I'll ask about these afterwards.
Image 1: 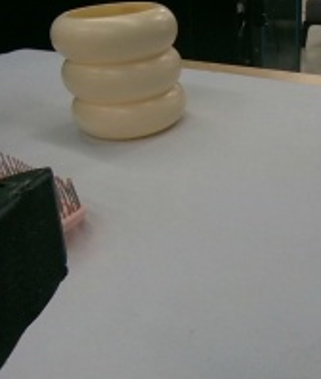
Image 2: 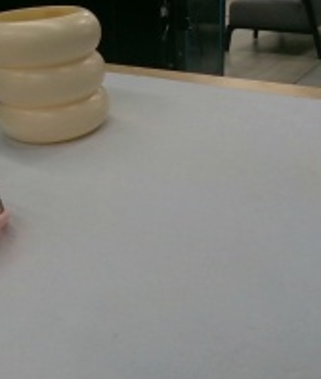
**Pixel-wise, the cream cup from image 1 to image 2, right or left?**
Left.

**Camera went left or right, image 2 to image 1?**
Left.

